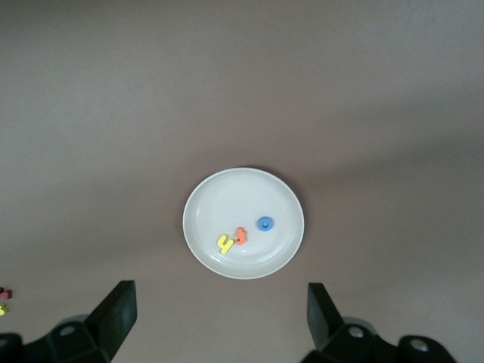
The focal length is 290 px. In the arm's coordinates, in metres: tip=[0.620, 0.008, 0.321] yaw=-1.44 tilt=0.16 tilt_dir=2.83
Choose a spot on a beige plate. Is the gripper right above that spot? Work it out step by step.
Beige plate: at (228, 194)
Where the gripper would land: (248, 170)
Gap right in the image ≈ -0.035 m
Gap up in the image ≈ -0.046 m
Image right, in the arm's axes = (cos(yaw), sin(yaw)) = (cos(-1.44), sin(-1.44)) = (0.130, -0.991)
Image up, in the arm's axes = (-sin(yaw), cos(yaw)) = (0.991, 0.130)
Move = gap right × image right + gap up × image up = -0.035 × (0.130, -0.991) + (-0.046) × (0.991, 0.130) = (-0.050, 0.029) m
Target = tip + move = (0.620, 0.008) + (-0.050, 0.029) = (0.570, 0.037) m
Distance to move = √((-0.050)² + 0.029²) = 0.058 m
Lined up (within 0.02 m)? 0.058 ≥ 0.02, so no
